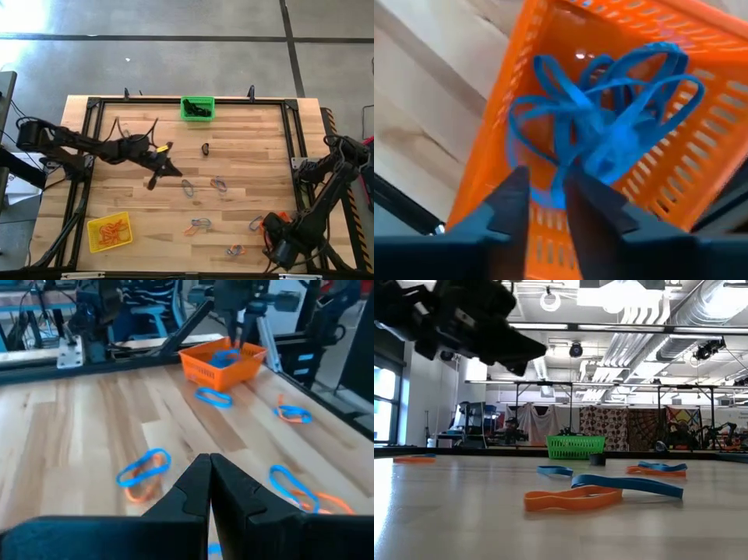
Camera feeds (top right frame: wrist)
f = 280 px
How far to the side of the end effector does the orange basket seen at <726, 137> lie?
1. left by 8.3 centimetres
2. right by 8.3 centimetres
2.
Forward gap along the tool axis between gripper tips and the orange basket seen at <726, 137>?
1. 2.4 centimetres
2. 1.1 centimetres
1.
